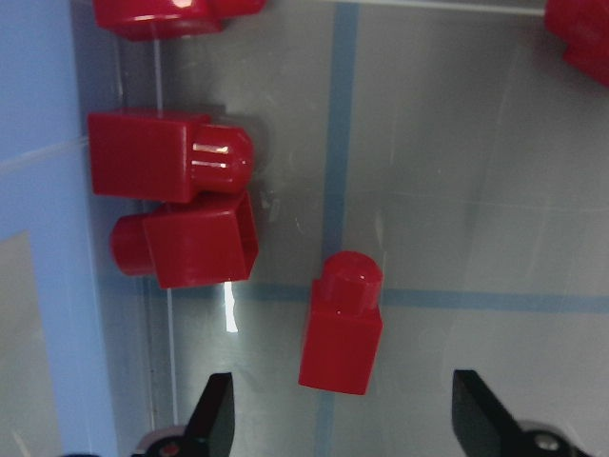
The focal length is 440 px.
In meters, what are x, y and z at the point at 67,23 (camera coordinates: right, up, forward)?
(-0.081, 0.070, 0.149)

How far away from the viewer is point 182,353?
0.208 metres

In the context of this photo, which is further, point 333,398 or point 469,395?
point 333,398

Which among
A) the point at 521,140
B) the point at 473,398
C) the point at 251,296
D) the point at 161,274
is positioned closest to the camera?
the point at 473,398

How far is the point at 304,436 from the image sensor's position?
228 millimetres

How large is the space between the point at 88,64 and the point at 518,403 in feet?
0.783

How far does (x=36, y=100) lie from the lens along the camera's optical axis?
0.512 ft

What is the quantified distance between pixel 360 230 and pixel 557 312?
0.326 feet

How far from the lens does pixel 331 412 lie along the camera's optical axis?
0.733 ft

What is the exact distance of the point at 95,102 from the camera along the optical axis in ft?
0.527

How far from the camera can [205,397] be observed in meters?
0.133

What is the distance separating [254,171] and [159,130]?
0.048 metres

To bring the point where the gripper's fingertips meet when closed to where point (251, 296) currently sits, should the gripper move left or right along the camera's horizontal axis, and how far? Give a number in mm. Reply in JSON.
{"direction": "left", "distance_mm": 37}

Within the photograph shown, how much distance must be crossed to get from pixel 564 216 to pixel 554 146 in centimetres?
3.1

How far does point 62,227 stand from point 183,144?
73 millimetres

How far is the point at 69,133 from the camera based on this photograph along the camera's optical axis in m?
0.164

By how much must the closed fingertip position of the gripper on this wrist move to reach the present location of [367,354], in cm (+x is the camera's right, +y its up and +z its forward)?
(1.1, 1.0, 0.9)

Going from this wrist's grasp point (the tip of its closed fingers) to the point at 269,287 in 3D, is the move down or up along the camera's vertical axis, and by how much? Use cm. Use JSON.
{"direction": "up", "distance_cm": 3.2}

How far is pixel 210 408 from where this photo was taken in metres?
0.126

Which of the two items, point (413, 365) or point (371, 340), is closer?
point (371, 340)

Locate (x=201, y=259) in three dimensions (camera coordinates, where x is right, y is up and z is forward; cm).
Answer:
(-3.7, -1.0, 15.2)

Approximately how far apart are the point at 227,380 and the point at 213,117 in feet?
0.311

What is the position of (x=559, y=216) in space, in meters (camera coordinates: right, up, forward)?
(0.106, 0.006, 0.185)

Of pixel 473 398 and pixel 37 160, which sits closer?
pixel 473 398

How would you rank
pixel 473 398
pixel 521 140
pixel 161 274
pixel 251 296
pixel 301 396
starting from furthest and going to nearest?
pixel 301 396 → pixel 251 296 → pixel 521 140 → pixel 161 274 → pixel 473 398

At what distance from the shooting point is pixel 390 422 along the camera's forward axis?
224mm

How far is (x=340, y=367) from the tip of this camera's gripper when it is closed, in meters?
0.013
